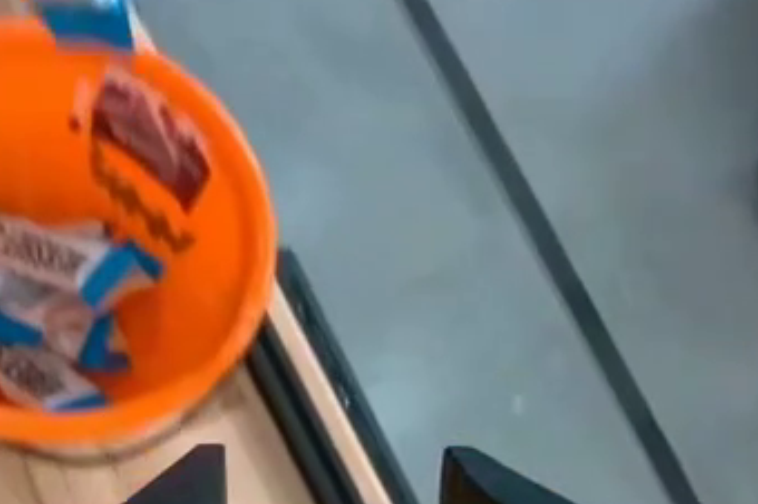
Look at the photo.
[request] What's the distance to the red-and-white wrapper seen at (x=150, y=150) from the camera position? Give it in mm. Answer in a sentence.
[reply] Relative to the camera, the red-and-white wrapper seen at (x=150, y=150) sits at a depth of 335 mm.
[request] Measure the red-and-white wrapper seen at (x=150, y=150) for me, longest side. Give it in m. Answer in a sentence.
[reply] Based on the photo, the length of the red-and-white wrapper seen at (x=150, y=150) is estimated at 0.058 m.
